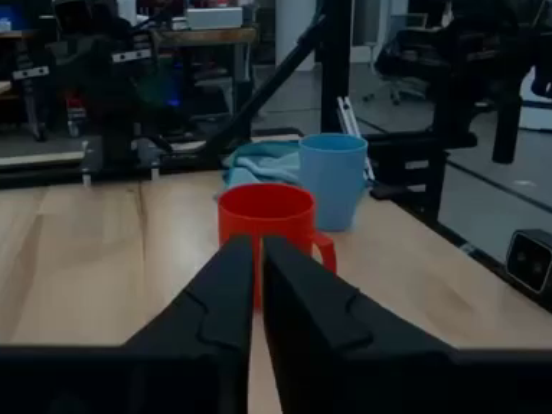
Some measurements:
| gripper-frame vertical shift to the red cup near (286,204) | down 0.120 m |
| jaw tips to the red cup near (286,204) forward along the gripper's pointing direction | 0.317 m |
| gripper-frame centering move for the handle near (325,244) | right 0.070 m / down 0.115 m |
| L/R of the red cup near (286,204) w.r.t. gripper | right |
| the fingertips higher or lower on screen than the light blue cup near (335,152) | lower |
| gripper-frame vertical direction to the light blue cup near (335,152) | down |
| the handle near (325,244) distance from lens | 0.361 m |
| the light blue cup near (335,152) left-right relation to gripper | right |
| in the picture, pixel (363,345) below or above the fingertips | below |
